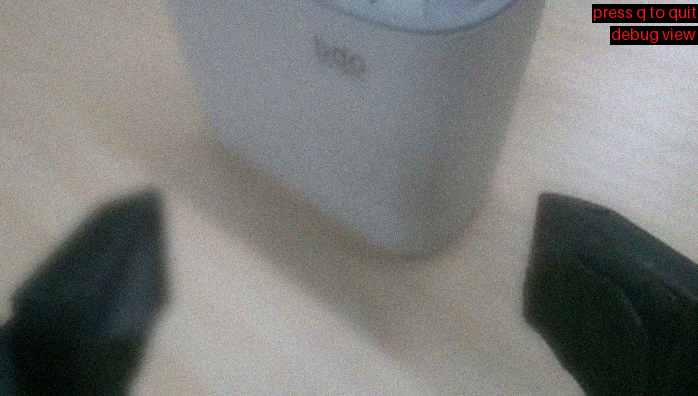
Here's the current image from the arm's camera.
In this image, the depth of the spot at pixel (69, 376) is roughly 6.4 cm.
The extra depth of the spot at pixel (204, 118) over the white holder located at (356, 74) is 10.5 cm.
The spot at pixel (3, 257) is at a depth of 23.6 cm.
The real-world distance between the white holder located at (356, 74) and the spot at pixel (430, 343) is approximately 10.6 cm.
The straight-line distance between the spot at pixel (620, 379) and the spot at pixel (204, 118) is 23.2 cm.
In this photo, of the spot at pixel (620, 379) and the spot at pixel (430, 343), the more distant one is the spot at pixel (430, 343).
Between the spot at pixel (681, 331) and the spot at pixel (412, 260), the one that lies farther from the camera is the spot at pixel (412, 260).
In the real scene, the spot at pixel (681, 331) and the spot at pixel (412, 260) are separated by 16.7 cm, point to point.
